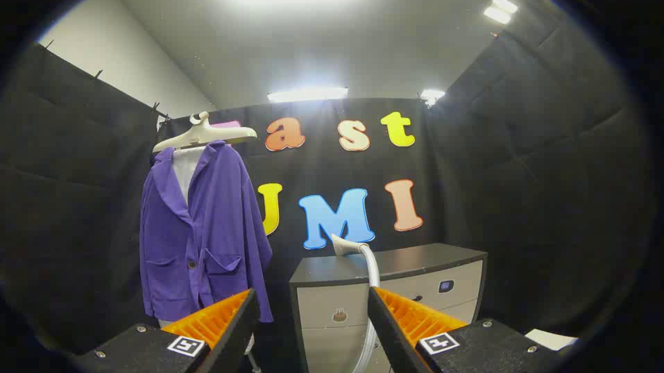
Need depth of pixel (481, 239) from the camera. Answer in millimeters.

836 millimeters

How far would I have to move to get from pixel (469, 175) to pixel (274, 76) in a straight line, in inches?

104.9 inches

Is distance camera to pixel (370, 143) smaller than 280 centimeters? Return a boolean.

true

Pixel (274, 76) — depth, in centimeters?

258.1 centimeters

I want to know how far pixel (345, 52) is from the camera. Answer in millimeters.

2247 millimeters

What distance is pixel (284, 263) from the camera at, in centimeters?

99.2 centimeters

